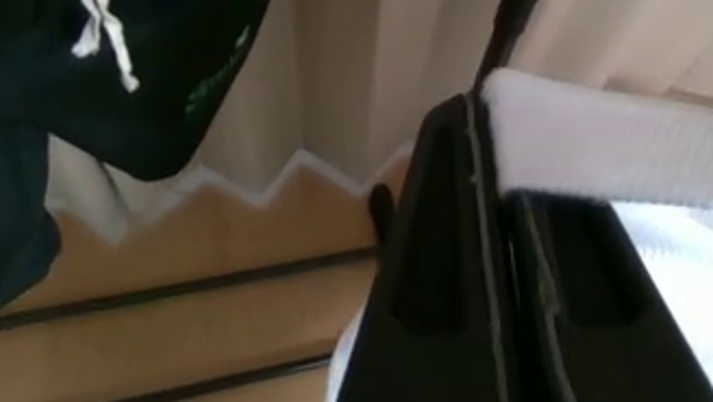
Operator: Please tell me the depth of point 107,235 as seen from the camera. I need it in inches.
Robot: Around 45.5 inches
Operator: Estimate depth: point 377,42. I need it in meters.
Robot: Around 0.913 meters
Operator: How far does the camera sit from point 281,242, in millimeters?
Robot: Around 1225 millimeters
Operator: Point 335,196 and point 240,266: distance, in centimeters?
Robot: Around 20.4 centimeters
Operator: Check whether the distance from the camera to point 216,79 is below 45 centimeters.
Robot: Nope
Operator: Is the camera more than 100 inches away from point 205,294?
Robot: Nope
